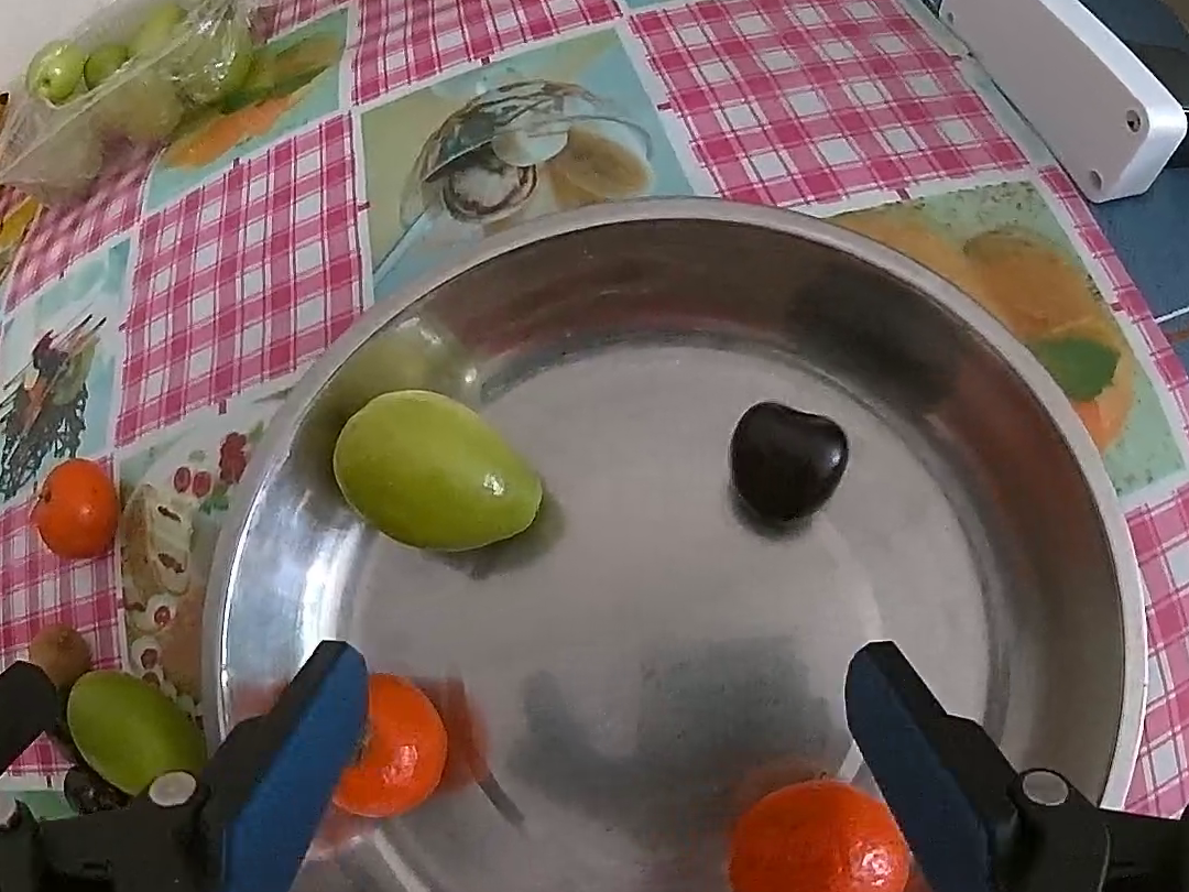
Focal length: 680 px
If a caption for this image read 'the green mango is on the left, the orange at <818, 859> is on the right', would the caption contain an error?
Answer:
no
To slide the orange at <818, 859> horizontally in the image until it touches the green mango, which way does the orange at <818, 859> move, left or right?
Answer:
left
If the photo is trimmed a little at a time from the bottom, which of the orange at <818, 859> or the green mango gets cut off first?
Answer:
the orange
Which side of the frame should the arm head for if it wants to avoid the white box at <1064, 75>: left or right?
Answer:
left
